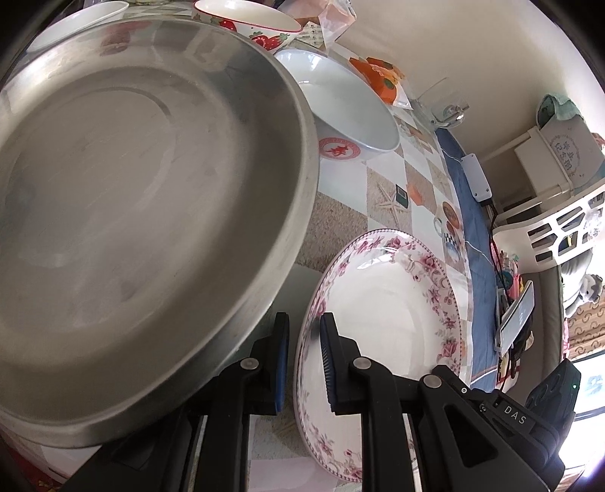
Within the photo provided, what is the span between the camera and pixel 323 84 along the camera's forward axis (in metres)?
0.161

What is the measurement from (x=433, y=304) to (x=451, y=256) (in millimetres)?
112

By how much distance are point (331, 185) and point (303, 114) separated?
0.090 m

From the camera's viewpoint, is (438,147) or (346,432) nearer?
(346,432)

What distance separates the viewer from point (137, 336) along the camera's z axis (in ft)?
0.207

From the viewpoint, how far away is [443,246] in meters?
0.248

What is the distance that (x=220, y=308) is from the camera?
0.193 feet

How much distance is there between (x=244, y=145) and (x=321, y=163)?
94 millimetres

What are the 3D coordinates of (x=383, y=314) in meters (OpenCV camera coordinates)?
(0.062, 0.041, 0.163)

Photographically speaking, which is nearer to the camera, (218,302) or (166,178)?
(218,302)

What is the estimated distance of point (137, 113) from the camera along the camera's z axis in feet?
0.275

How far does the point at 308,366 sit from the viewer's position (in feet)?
0.390

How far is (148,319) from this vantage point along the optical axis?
2.67 inches

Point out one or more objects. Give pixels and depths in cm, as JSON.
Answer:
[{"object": "steel pan", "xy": [144, 197], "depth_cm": 7.9}]

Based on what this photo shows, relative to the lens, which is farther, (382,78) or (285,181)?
(382,78)

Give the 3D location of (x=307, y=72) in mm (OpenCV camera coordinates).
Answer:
(5, -158, 148)

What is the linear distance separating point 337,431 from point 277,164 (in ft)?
0.478

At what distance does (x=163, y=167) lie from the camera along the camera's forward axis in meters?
0.085
